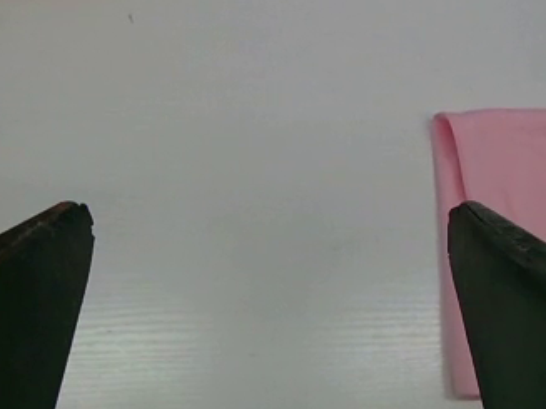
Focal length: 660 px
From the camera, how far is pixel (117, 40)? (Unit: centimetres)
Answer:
roughly 41.6 cm
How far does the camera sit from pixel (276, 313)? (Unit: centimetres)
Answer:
roughly 37.6 cm
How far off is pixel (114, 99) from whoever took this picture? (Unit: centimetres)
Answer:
roughly 40.3 cm
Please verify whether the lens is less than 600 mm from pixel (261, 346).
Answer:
yes
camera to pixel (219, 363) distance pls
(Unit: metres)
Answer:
roughly 0.364 m
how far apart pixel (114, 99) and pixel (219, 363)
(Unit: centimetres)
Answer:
roughly 17.0 cm
